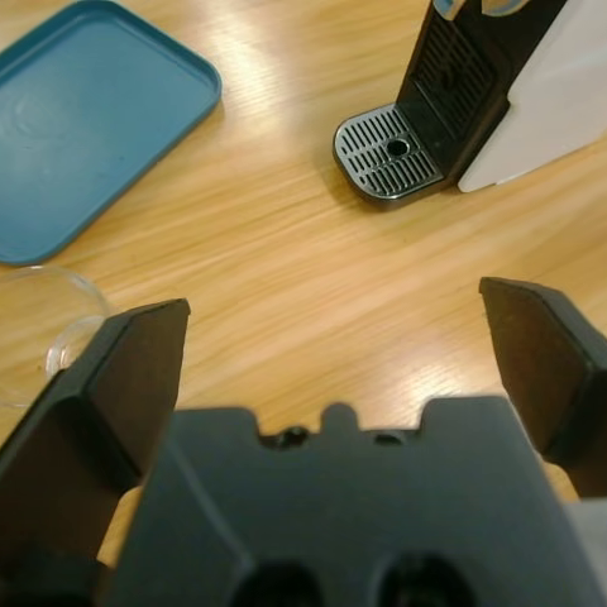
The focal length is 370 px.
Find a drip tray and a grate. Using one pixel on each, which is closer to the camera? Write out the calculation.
Drip tray: at (383, 157), depth ≈ 31.3 cm
Grate: at (453, 75), depth ≈ 26.0 cm
Compare the depths: 26.0 < 31.3
Closer: grate
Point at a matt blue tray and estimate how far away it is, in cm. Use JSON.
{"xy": [29, 148], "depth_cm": 29.4}
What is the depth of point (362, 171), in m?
0.305
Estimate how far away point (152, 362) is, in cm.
9.7
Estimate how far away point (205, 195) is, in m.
0.308
